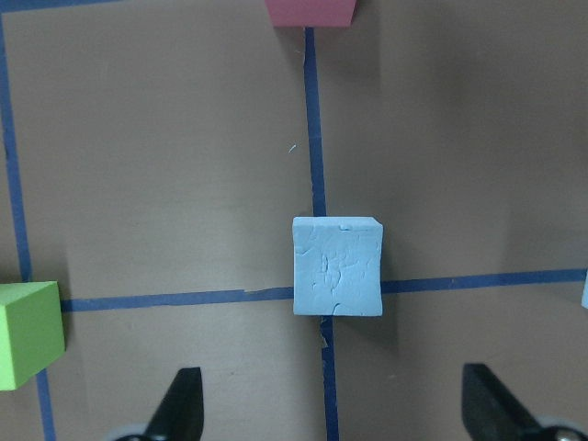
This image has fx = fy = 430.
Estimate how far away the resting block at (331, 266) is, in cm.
30.9
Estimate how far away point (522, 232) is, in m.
0.359
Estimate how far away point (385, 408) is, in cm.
38.3
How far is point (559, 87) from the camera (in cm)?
34.1
